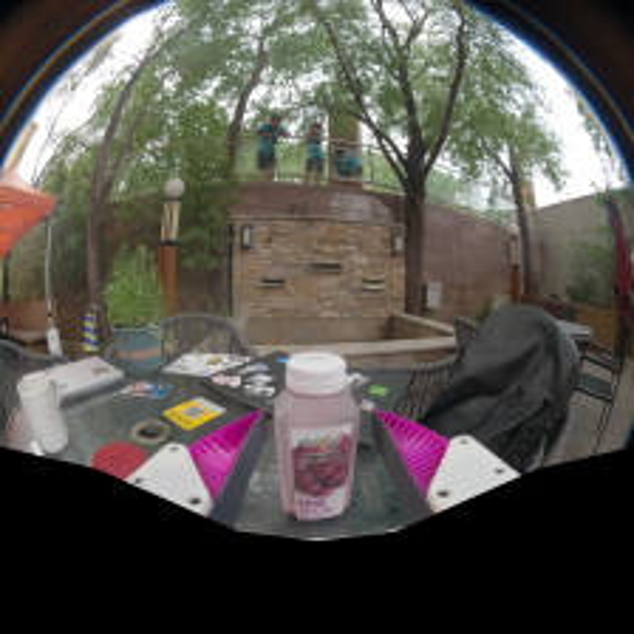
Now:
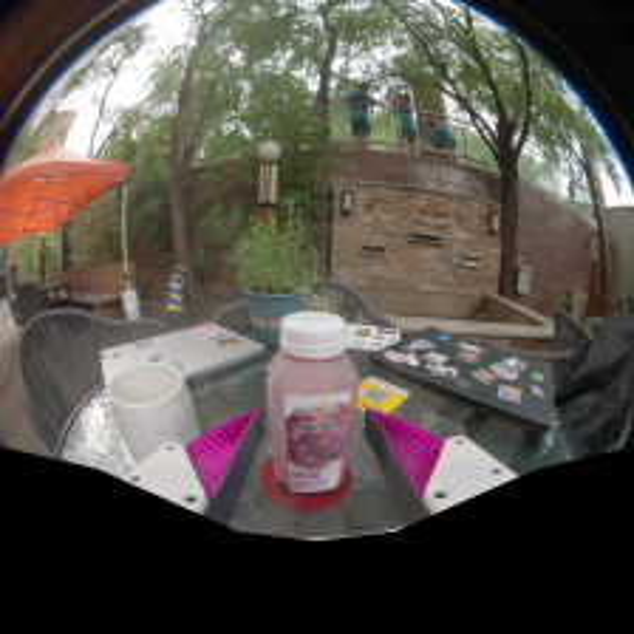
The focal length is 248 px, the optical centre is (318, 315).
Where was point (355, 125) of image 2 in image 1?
[260, 159]
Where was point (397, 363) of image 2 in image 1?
[220, 385]
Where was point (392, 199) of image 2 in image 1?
[290, 230]
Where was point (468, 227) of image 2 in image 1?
[369, 252]
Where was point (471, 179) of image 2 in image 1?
[375, 204]
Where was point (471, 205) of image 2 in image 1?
[372, 229]
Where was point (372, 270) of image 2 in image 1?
[272, 302]
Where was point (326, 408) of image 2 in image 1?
moved
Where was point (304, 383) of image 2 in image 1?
moved
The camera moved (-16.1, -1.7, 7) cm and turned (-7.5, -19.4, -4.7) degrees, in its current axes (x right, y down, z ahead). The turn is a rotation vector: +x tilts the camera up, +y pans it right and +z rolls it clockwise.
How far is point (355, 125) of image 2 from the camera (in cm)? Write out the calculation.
Same point in image 1: (260, 159)
Lens distortion: too large to triangulate
Depth ≈ 252.2 cm
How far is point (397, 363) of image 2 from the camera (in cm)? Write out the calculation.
Same point in image 1: (220, 385)
Lens distortion: too large to triangulate
Depth ≈ 37.9 cm
